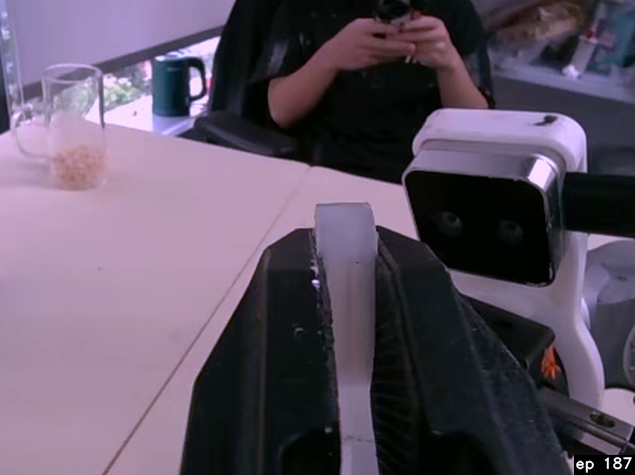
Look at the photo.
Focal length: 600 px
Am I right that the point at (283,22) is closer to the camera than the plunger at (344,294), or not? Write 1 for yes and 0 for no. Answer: 0
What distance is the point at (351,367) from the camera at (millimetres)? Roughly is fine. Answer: 97
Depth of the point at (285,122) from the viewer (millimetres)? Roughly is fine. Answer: 1196
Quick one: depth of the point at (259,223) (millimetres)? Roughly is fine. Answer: 625
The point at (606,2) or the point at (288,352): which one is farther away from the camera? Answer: point at (606,2)
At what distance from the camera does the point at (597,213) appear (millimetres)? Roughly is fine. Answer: 167
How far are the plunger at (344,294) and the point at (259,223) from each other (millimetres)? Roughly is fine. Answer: 536
